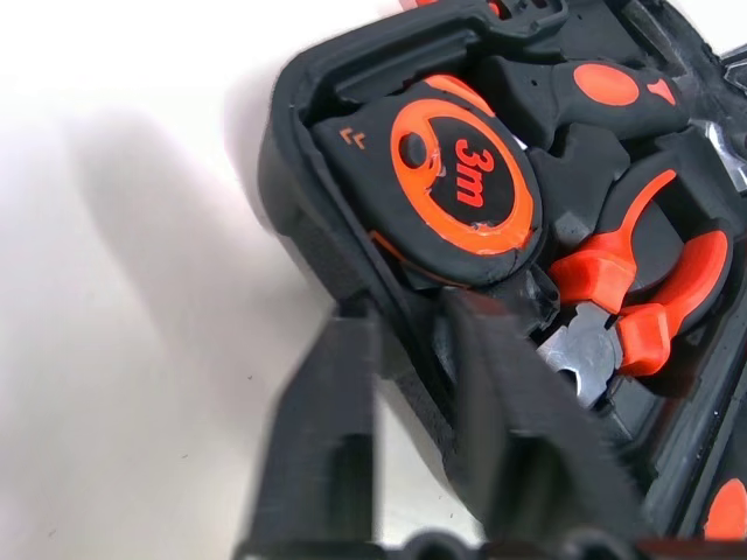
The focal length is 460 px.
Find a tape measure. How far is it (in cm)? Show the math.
Pixel: (437, 177)
Edge pixels: (393, 96), (492, 281)
Size in the image = sqrt((492 - 393)**2 + (281 - 96)**2) = 210 px
Physical size ~ 5.0 cm
Distance = focal length * physical size / size in the image = 460 * 5.0 / 210 = 11.0 cm
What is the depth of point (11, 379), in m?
0.09
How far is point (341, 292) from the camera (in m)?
0.10
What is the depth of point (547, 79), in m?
0.14
